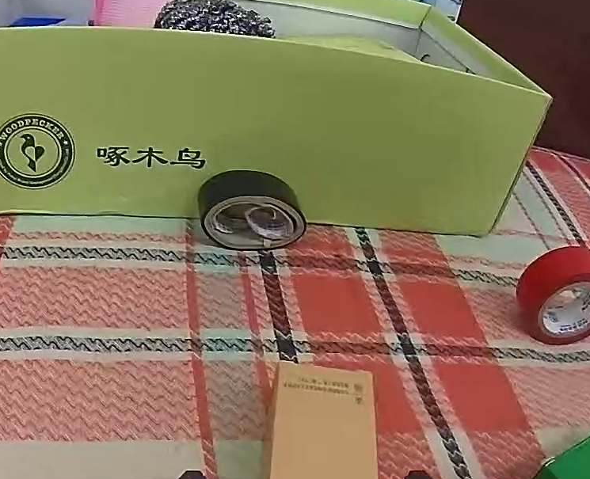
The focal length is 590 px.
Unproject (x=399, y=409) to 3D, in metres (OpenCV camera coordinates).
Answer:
(0.037, 0.060, 0.200)

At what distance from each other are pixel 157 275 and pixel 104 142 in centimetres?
6.0

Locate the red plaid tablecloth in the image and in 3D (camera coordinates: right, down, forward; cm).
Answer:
(61, 359), at (-8.0, 3.9, 18.7)

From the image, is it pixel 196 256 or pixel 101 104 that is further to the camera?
pixel 196 256

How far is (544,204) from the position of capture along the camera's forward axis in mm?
362

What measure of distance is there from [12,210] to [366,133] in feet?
0.520

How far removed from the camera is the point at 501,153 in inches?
10.76

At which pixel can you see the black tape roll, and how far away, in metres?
[252,208], 0.247 metres

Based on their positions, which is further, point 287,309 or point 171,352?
point 287,309

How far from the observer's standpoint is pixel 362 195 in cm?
27.7

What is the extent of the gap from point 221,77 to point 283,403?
5.28 inches

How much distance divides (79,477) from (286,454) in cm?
6.5

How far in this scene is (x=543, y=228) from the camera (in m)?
0.338

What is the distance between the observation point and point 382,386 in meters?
0.207

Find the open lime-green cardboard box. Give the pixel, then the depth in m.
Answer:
[395, 153], 0.264 m

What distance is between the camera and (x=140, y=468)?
0.526 ft

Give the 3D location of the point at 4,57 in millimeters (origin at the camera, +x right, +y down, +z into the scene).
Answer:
(-110, -74, 200)

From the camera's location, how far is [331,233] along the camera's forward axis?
278 mm

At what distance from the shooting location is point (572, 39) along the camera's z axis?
41.8 centimetres

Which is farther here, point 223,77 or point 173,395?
point 223,77
